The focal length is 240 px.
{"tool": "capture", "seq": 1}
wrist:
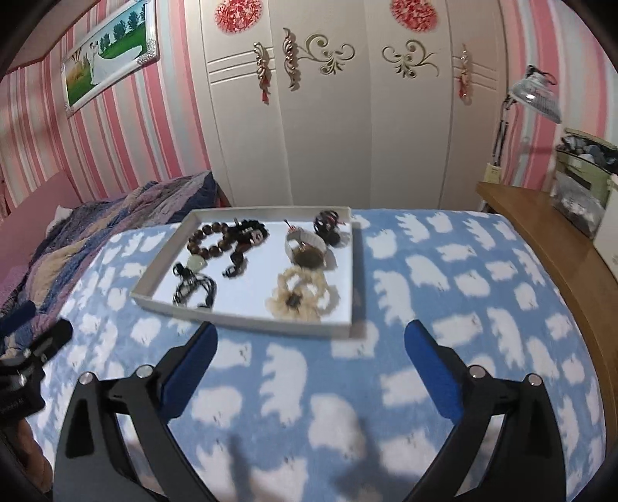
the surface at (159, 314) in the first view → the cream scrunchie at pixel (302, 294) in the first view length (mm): 227
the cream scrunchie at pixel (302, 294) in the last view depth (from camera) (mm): 307
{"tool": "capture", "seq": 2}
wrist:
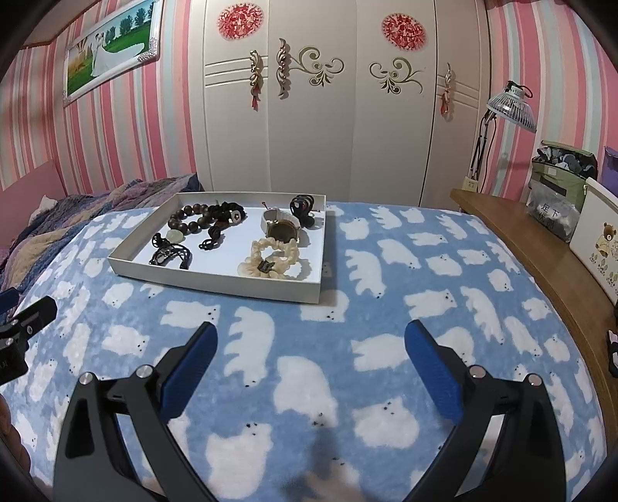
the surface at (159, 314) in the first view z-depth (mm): 307
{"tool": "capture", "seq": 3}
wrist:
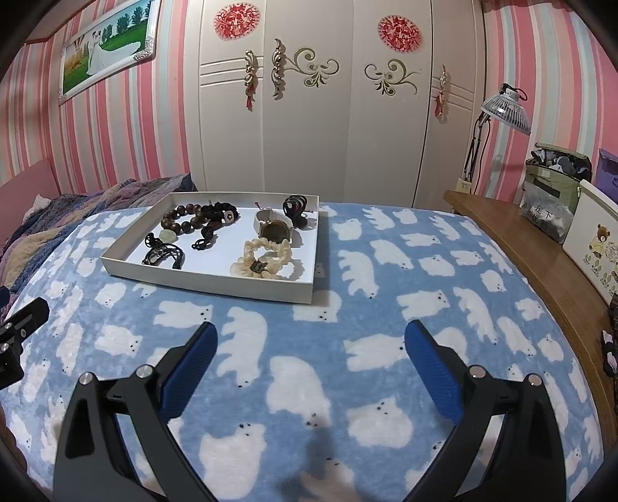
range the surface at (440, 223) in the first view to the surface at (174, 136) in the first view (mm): 1920
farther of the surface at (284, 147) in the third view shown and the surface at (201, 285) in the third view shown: surface at (284, 147) in the third view shown
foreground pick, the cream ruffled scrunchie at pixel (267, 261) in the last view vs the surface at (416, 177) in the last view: cream ruffled scrunchie at pixel (267, 261) in the last view
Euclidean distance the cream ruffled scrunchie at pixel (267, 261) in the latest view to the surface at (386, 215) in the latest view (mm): 279
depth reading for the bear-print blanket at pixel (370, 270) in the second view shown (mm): 328
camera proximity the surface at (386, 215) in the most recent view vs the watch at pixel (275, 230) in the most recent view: watch at pixel (275, 230) in the most recent view
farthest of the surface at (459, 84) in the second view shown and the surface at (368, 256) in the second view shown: surface at (459, 84) in the second view shown
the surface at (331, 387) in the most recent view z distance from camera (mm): 194
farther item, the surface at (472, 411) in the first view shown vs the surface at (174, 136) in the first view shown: surface at (174, 136) in the first view shown
